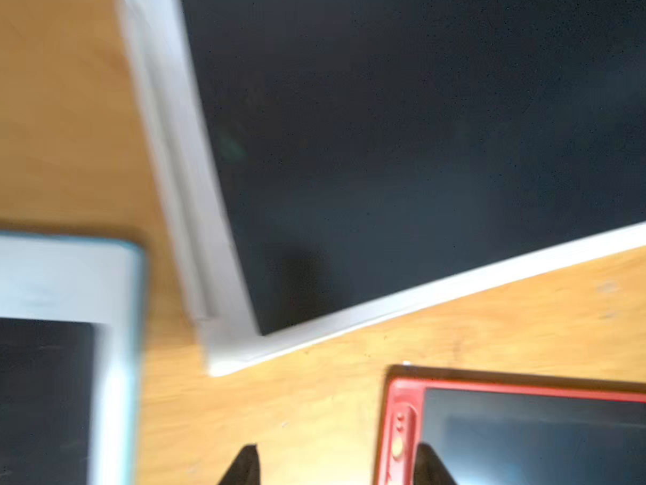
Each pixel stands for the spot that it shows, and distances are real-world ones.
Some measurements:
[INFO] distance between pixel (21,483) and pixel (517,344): 193 mm.
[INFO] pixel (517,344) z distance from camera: 144 mm.
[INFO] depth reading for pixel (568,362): 146 mm.
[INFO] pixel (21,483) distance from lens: 127 mm.
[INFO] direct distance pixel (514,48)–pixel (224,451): 187 mm.
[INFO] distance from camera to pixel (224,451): 134 mm.
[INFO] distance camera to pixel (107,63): 134 mm.
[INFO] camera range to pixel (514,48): 147 mm.
